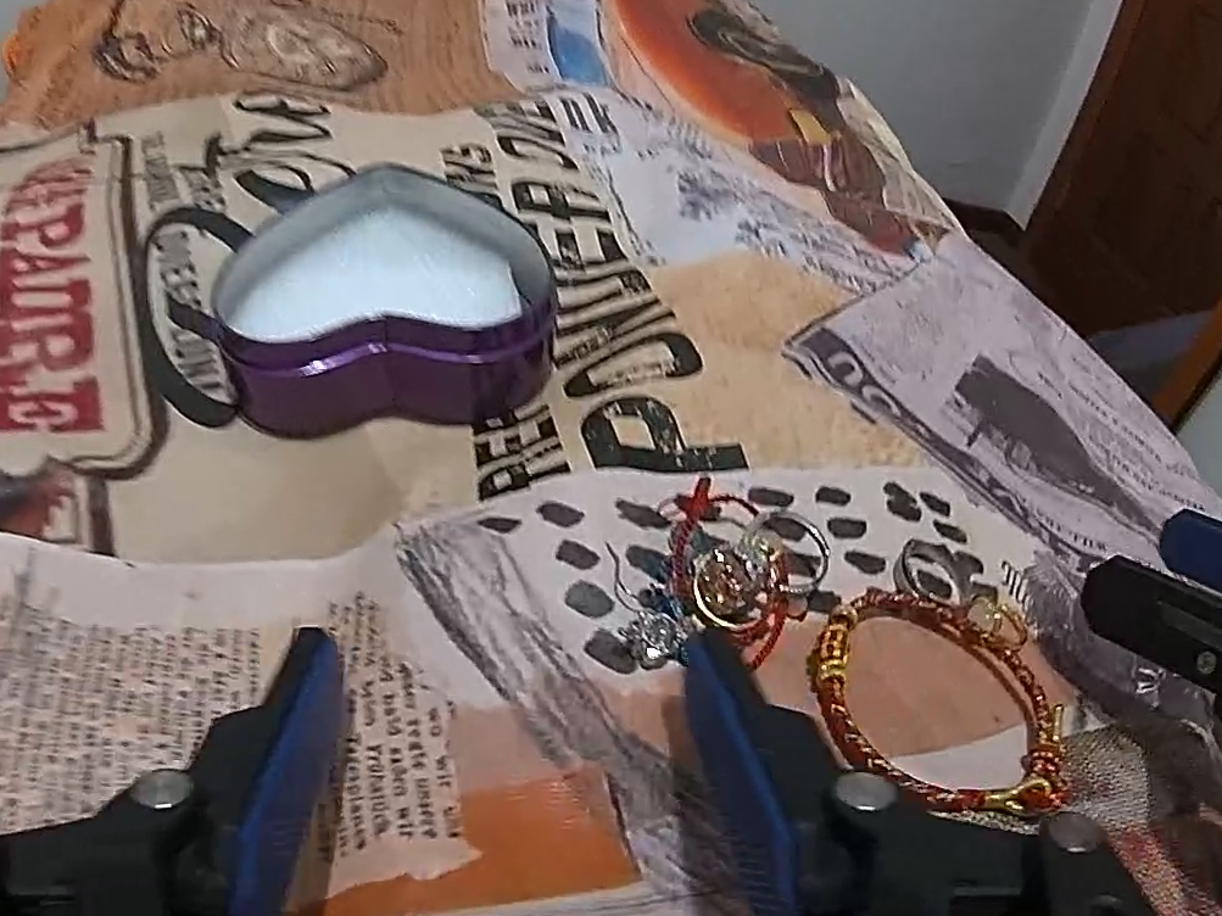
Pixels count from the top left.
1. The bed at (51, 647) or the open purple heart box: which one is nearer the camera?
[A] the bed [B] the open purple heart box
[A]
2. i wonder if the open purple heart box is wider than 3 inches
[A] No [B] Yes
[B]
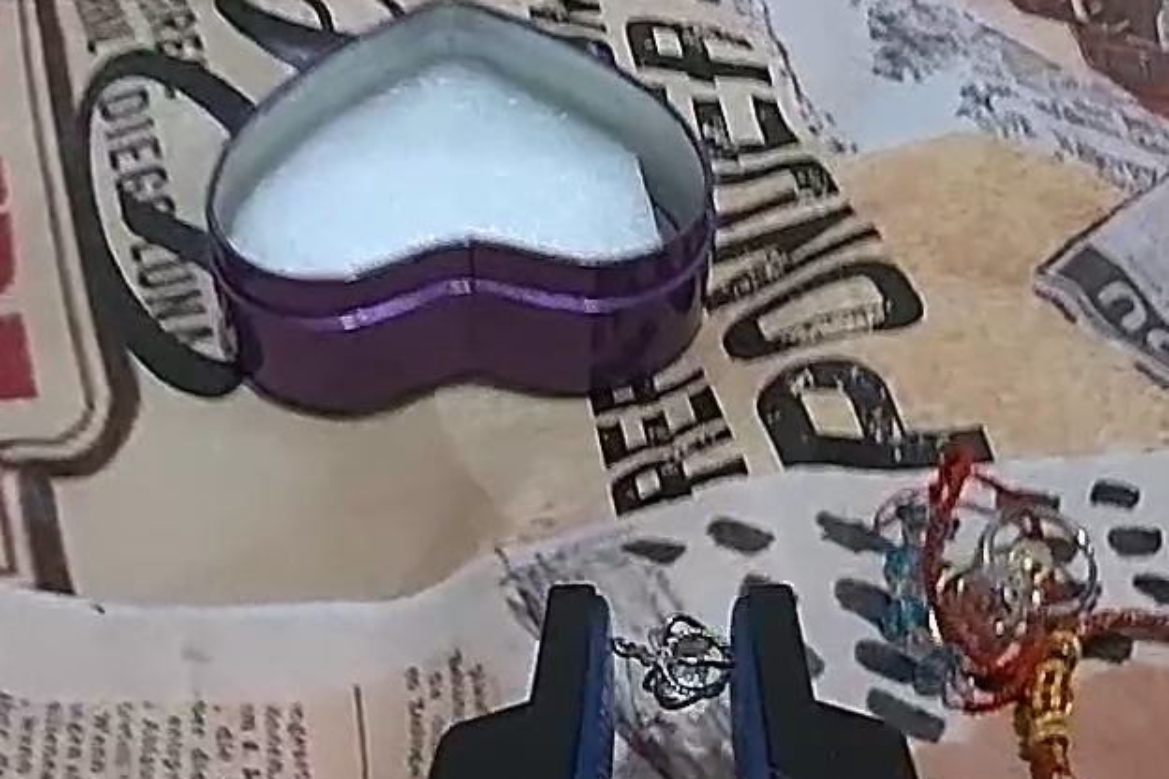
3. The small silver pendant or the open purple heart-shaped tin: which one is nearer the camera?
[A] the small silver pendant [B] the open purple heart-shaped tin
[A]
4. i wonder if the open purple heart-shaped tin is wider than 3 inches
[A] No [B] Yes
[B]
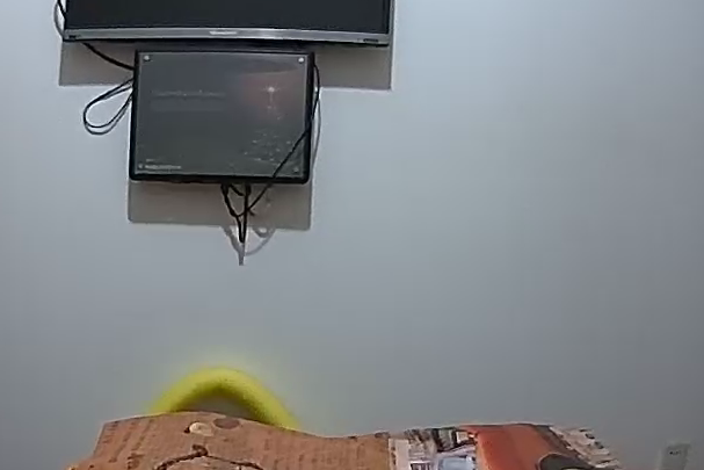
5. i wonder if the smaller screen is wider than 40 inches
[A] Yes [B] No
[B]
